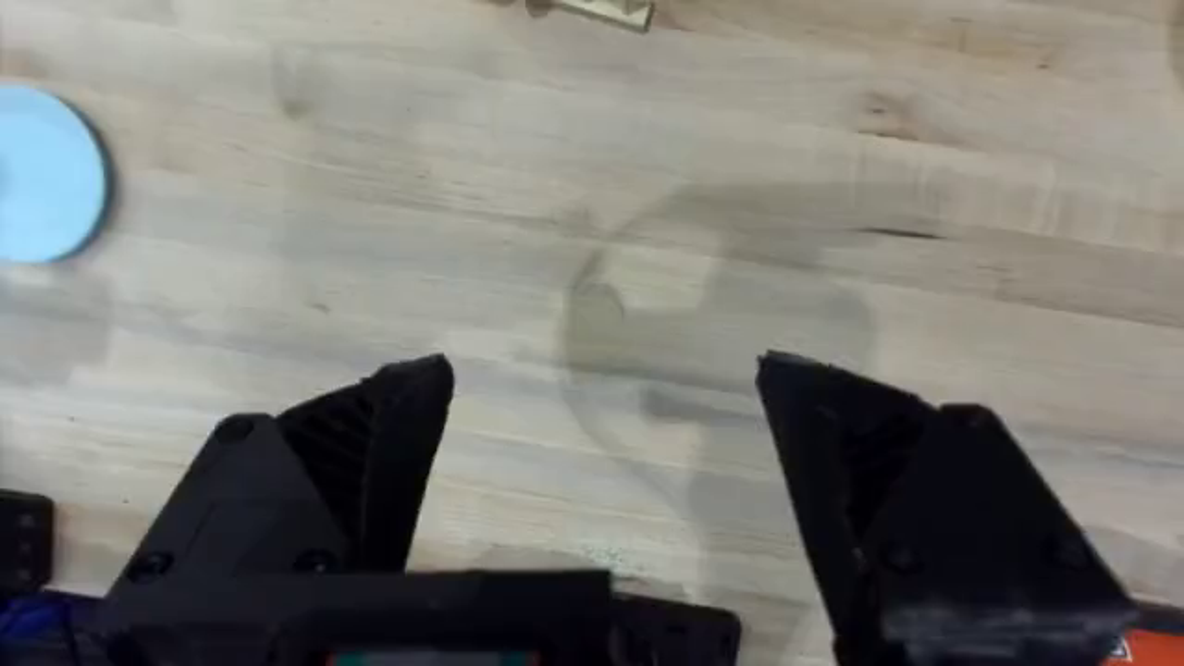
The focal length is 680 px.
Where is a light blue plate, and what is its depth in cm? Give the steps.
Position in the image: (50, 156)
Endpoints: (53, 97), (53, 259)
Span in the image = 259 - 97 = 162 px
Real span ~ 10.6 cm
Distance from the camera = focal length * real span / span in the image = 680 * 10.6 / 162 = 44.5 cm
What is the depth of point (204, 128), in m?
0.45
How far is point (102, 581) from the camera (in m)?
0.49
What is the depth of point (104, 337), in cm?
46.7
